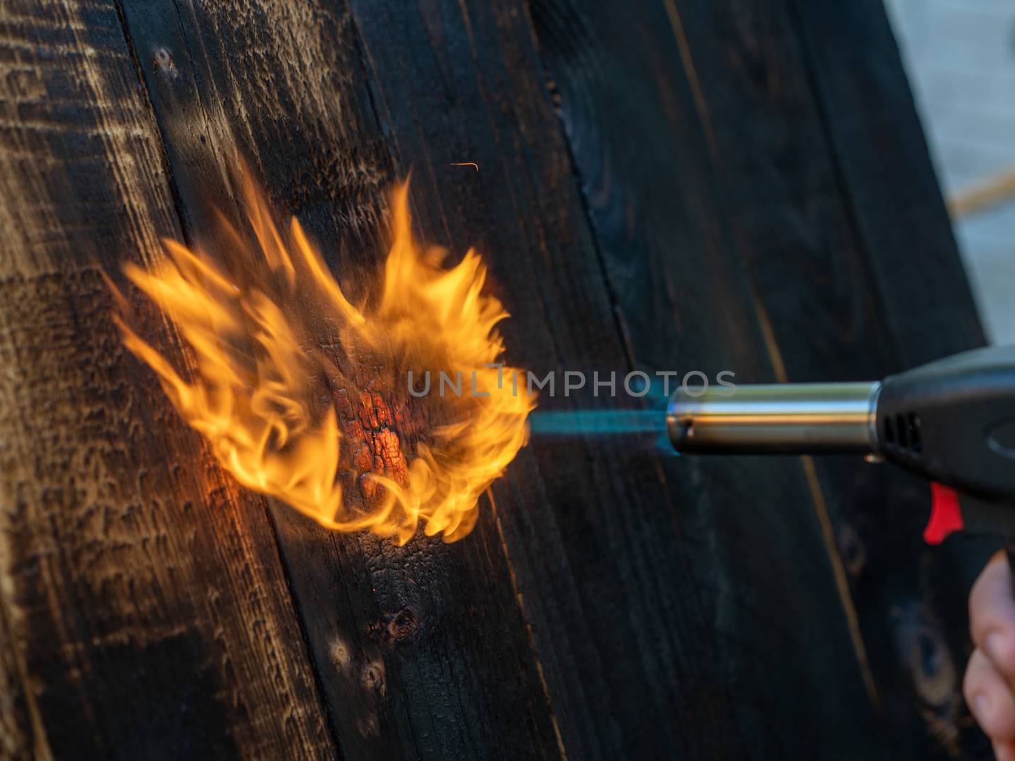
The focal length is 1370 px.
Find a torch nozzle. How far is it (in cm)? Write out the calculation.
Pixel: (775, 418)
Endpoints: (666, 420), (874, 416)
Size in pixels = sqrt((874 - 666)**2 + (420 - 416)**2) = 208 px
Actual size ~ 6.5 cm
Distance from the camera = focal length * actual size / size in pixels = 1370 * 6.5 / 208 = 42.8 cm
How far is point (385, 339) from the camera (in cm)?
40.8
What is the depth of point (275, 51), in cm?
40.1
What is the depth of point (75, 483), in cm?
34.3
